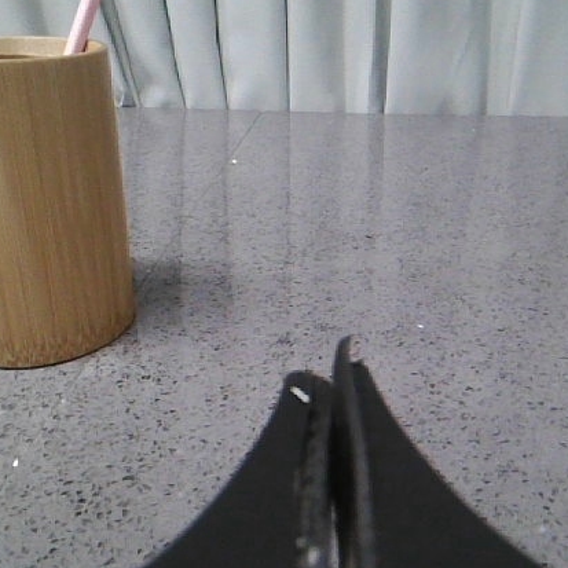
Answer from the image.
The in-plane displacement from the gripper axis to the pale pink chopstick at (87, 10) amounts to 10.7 centimeters to the left and 5.8 centimeters up.
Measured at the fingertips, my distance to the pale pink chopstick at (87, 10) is 25.2 centimeters.
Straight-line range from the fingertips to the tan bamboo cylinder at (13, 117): 19.6 centimeters.
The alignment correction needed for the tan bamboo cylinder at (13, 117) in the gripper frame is 11.7 centimeters to the left and 2.3 centimeters up.
